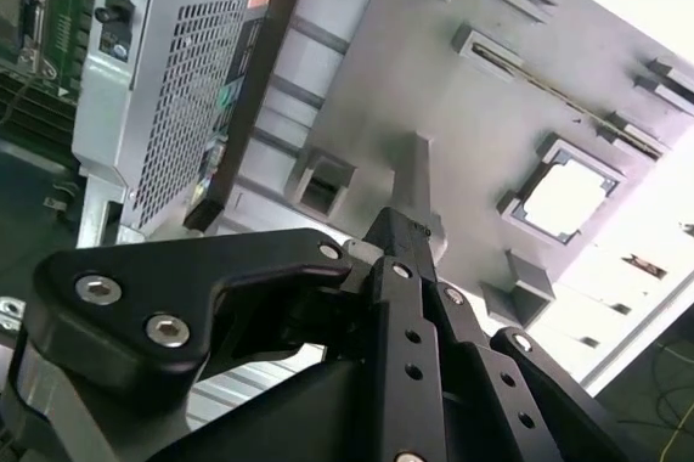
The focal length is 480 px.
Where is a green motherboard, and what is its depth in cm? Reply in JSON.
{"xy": [34, 15], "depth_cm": 29.5}
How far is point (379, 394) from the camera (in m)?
0.076
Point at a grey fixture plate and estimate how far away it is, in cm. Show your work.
Location: (402, 82)
Edges: (346, 56), (632, 190)
Apparent size = √((632 − 346)² + (190 − 56)²) = 316 px
True size ≈ 21.5 cm
Distance from the camera = focal length × true size / apparent size = 480 × 21.5 / 316 = 32.7 cm
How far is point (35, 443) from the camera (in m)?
0.081
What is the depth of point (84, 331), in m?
0.067
